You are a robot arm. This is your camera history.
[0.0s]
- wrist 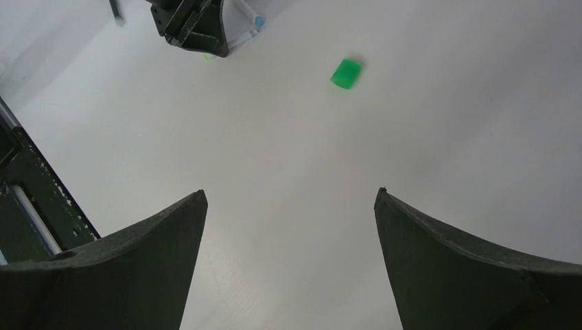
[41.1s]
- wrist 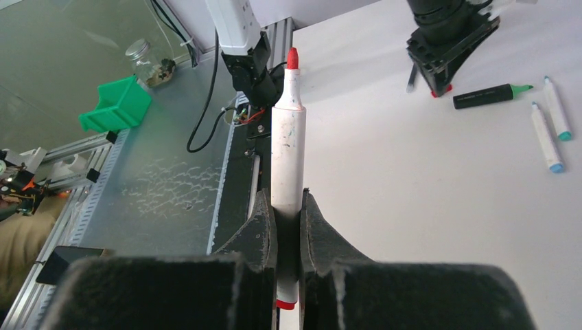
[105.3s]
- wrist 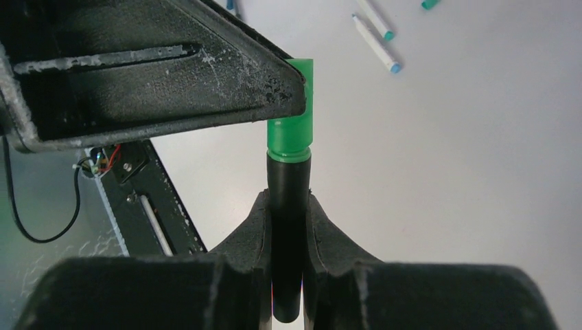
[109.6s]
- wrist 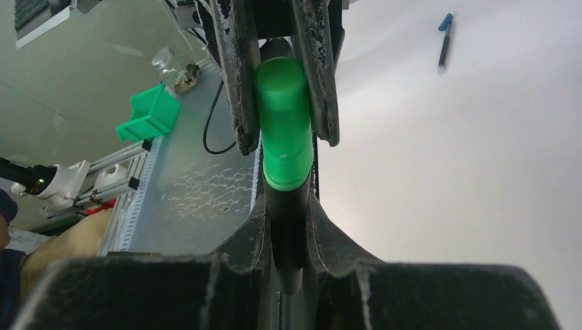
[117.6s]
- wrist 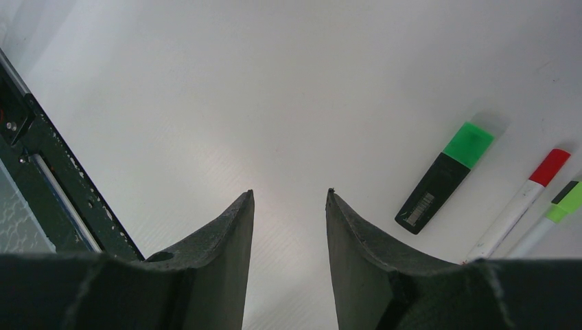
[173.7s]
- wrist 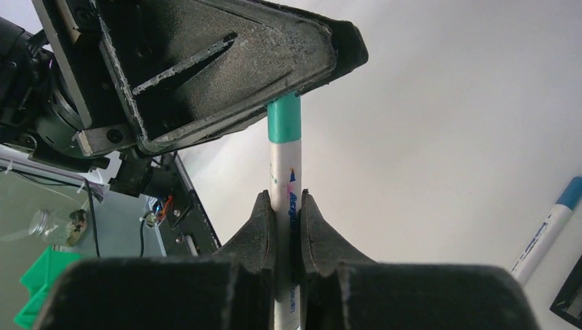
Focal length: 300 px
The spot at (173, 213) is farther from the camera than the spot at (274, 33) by 52 cm.
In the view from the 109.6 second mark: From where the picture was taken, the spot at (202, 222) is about 58 cm away.
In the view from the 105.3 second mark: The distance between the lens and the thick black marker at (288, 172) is 10 cm.
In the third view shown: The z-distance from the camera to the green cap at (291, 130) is 10 cm.
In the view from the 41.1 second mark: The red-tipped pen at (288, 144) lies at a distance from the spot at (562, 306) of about 35 cm.
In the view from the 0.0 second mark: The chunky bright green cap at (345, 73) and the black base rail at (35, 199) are 47 cm apart.
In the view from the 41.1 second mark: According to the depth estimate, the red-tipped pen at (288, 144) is 11 cm from the camera.
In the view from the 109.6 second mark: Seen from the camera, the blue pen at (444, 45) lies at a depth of 49 cm.
